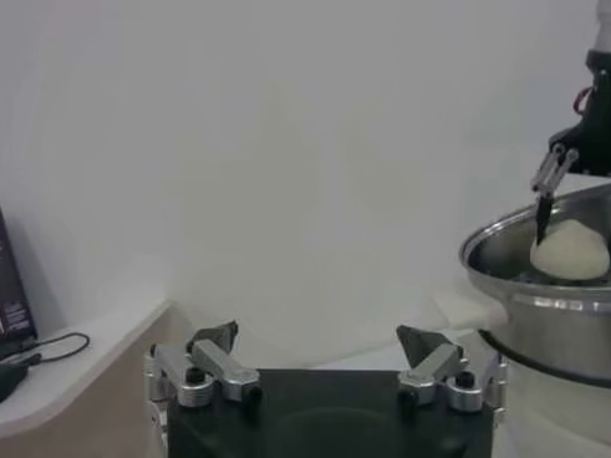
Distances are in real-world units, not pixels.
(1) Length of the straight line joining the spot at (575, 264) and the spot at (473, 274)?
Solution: Roughly 12.9 cm
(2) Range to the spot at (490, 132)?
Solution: Roughly 67.2 cm
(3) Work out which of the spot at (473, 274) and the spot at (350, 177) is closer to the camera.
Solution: The spot at (473, 274)
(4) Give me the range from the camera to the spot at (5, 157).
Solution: Roughly 73.2 cm
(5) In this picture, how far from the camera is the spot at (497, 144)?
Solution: Roughly 67.4 cm
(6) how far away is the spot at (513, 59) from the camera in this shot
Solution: Roughly 65.1 cm
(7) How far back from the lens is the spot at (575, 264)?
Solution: Roughly 41.6 cm
